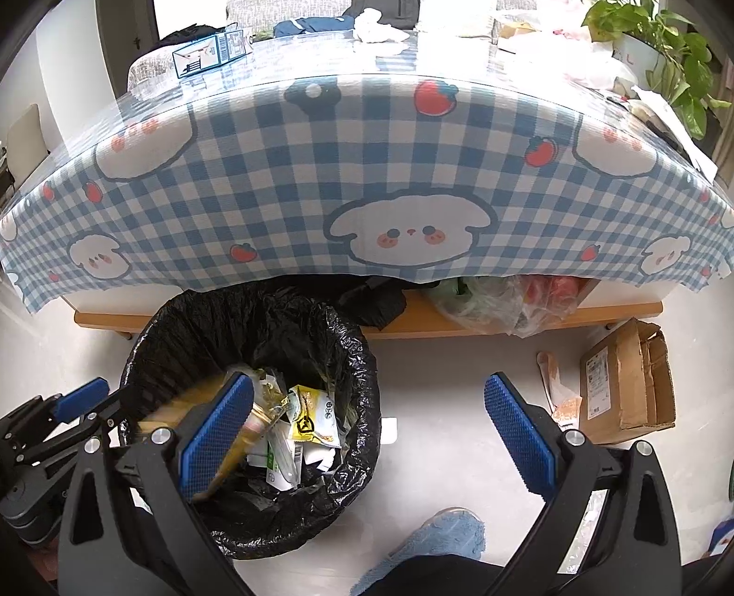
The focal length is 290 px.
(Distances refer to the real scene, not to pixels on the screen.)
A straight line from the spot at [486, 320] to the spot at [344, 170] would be 24.9 centimetres long.
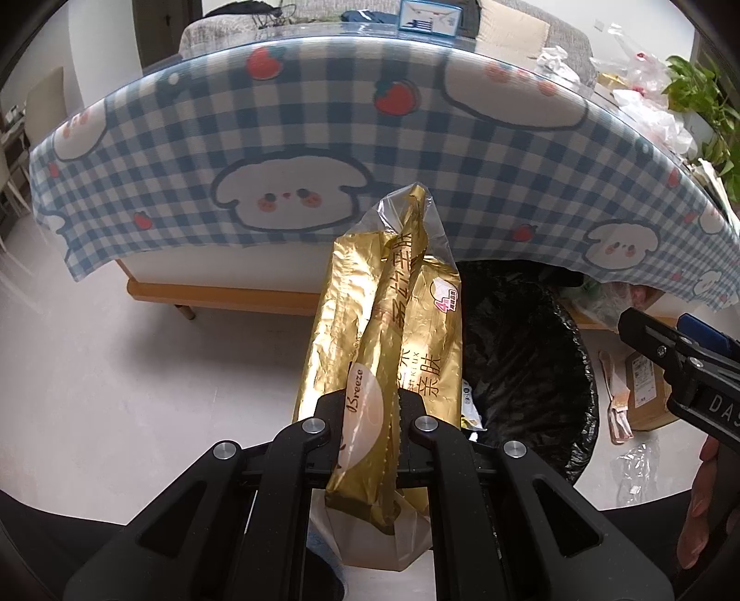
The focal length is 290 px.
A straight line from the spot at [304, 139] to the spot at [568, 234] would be 23.9 centimetres long.
